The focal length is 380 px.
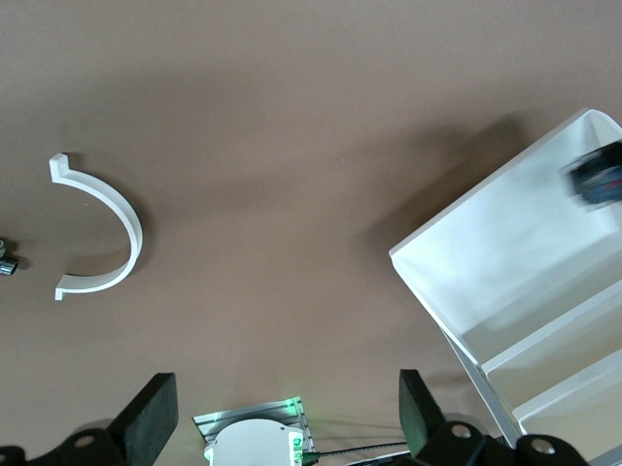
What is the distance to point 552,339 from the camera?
42.2 cm

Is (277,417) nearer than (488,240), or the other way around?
(488,240)

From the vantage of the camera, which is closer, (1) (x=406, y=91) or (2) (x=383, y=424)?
(1) (x=406, y=91)

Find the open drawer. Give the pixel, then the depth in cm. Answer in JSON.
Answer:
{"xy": [485, 282], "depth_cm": 48.1}

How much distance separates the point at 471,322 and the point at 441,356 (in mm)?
189

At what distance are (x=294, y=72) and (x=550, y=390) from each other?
41.7 centimetres

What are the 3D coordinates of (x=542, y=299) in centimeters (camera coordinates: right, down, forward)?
(29.2, 8.0, 47.8)

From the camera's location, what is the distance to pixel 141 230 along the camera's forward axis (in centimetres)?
46.5

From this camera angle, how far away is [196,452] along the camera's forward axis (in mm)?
722

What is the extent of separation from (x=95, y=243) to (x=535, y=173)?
53.0 centimetres

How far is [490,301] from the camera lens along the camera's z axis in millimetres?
493

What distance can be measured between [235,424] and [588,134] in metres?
0.679

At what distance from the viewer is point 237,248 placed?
19.63 inches

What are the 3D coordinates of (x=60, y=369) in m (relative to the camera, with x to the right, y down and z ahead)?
(-0.387, 0.202, 0.570)

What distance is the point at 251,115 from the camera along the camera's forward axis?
413mm

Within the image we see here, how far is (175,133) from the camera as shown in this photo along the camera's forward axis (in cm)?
41.3

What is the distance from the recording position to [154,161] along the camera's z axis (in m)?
0.426
